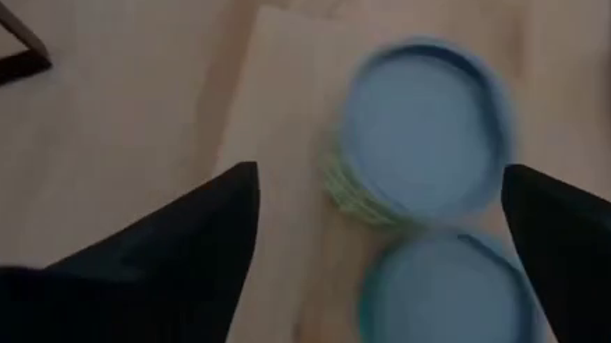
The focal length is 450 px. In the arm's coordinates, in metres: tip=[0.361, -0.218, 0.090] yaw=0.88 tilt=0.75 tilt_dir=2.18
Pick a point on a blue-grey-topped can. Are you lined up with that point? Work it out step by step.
Blue-grey-topped can: at (419, 161)
Going straight down, the gripper lands at: (326, 228)
Offset right in the picture: about 0.021 m
Offset up in the picture: about 0.016 m
Picture right, in the arm's axes = (cos(yaw), sin(yaw)) = (cos(0.88), sin(0.88)) = (0.637, 0.771)
Picture up, in the arm's axes = (-sin(yaw), cos(yaw)) = (-0.771, 0.637)
Move = offset right * picture right + offset up * picture up = 0.021 * (0.637, 0.771) + 0.016 * (-0.771, 0.637) = (0.001, 0.026) m
Target = tip + move = (0.361, -0.218) + (0.001, 0.026) = (0.362, -0.192) m
Distance to move = sqrt(0.001^2 + 0.026^2) = 0.026 m
Lined up (within 0.02 m)? 0.026 >= 0.02, so no
